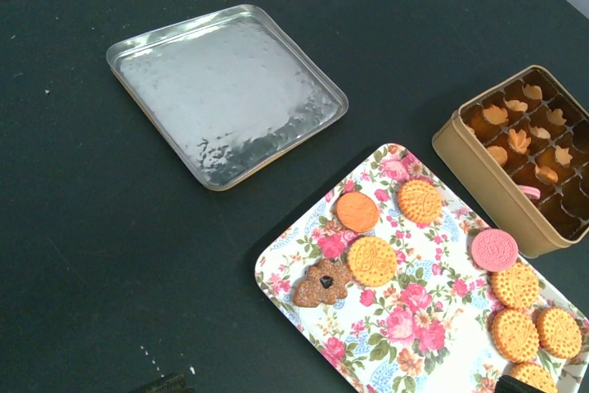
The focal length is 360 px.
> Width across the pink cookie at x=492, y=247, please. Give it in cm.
Approx. 4.5 centimeters
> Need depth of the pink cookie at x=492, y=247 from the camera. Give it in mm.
Approx. 367 millimeters
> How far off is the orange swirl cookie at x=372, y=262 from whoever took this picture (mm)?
Approx. 330 millimeters
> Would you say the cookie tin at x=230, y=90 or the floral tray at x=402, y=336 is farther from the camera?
The cookie tin
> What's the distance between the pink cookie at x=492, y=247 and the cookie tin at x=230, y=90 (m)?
Approx. 0.320 meters
